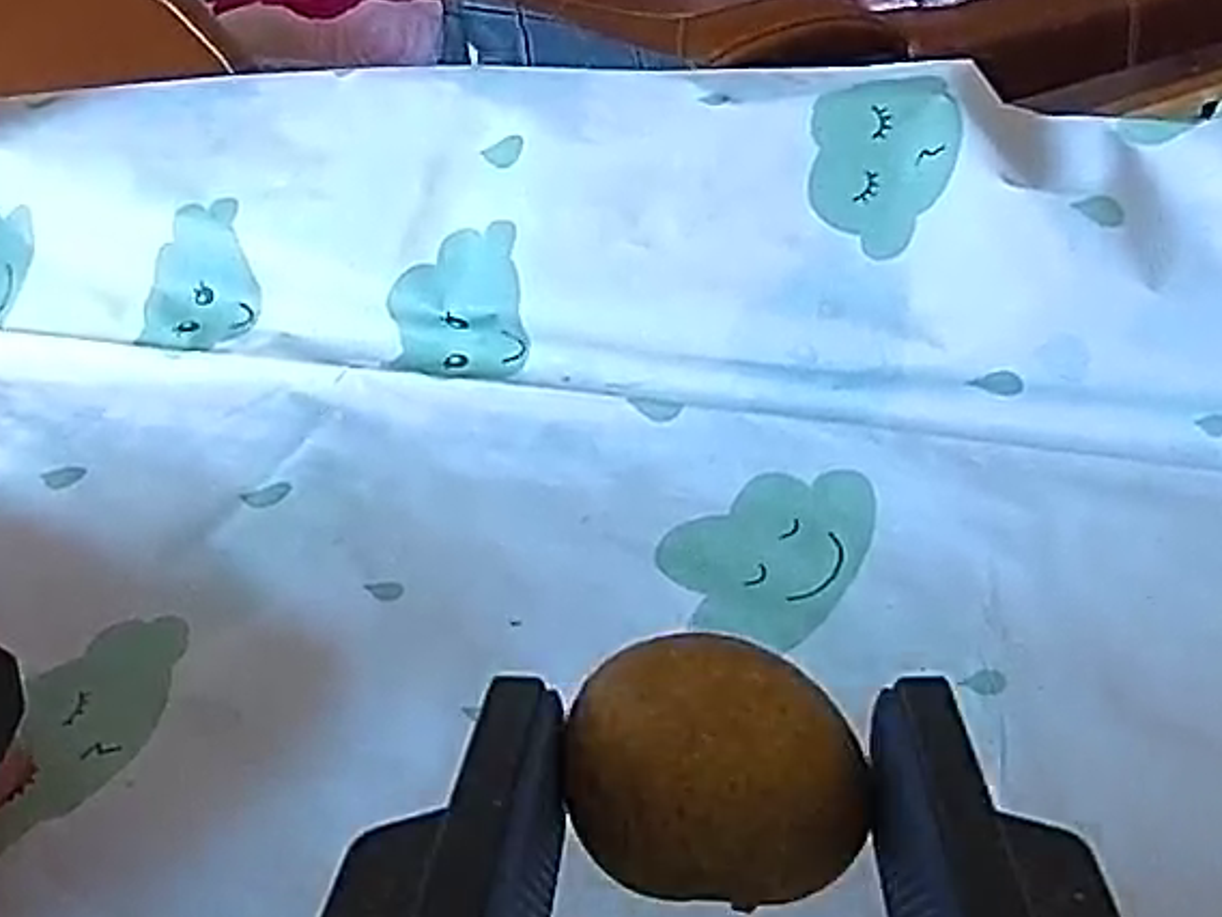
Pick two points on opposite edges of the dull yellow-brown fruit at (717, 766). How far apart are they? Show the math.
Real span ≈ 2.5 cm
Edge pixels: (717, 633), (717, 903)
Apparent span = 903 - 633 = 270 px
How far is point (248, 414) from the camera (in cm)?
34.7
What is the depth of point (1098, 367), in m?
0.317
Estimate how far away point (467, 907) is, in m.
0.084
